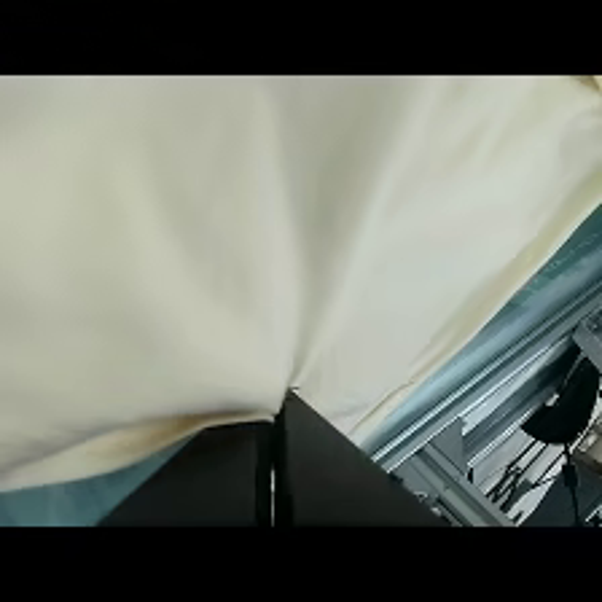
farther from viewpoint point (385, 442) vs point (573, 396): point (573, 396)
estimated 3D distance, point (425, 425) to point (549, 372): 18 centimetres
estimated depth of point (425, 425): 41 centimetres
distance camera to point (374, 452): 39 centimetres
greater camera distance (point (450, 388), point (592, 399)): point (592, 399)
point (549, 372) observed depth: 53 centimetres
